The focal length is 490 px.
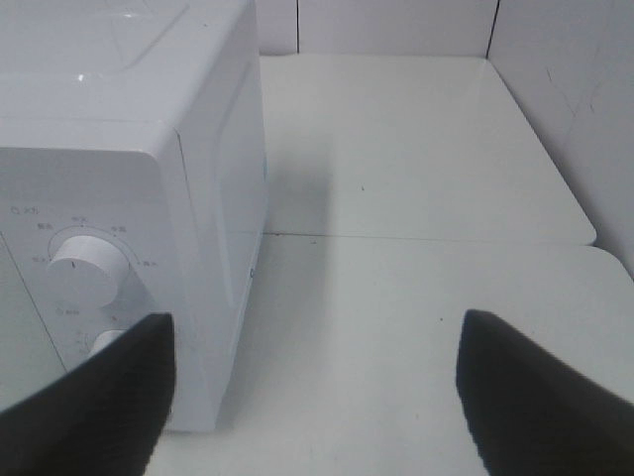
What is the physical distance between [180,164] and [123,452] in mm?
191

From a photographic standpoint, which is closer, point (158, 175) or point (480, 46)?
point (158, 175)

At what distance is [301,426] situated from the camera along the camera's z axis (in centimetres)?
39.4

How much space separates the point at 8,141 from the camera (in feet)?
0.777

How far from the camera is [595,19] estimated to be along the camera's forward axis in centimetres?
63.3

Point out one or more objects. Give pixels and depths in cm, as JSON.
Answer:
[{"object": "wall", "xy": [584, 118], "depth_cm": 65.1}]

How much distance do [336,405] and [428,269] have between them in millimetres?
197

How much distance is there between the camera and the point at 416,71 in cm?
102.3

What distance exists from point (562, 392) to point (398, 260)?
1.561 ft

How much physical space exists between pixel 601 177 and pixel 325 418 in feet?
1.473

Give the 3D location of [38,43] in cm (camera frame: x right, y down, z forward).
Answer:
(-19.3, -12.2, 34.6)

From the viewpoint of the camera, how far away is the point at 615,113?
1.909 ft

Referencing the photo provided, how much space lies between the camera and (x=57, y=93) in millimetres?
279

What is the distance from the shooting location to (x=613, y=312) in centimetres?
49.5

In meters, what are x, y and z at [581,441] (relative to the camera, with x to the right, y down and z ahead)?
(0.038, 0.032, 0.072)

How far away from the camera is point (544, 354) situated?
0.094 m

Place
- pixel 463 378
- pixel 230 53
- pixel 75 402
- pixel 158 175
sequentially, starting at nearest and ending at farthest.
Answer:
pixel 75 402, pixel 463 378, pixel 158 175, pixel 230 53

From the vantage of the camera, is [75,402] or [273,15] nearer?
[75,402]
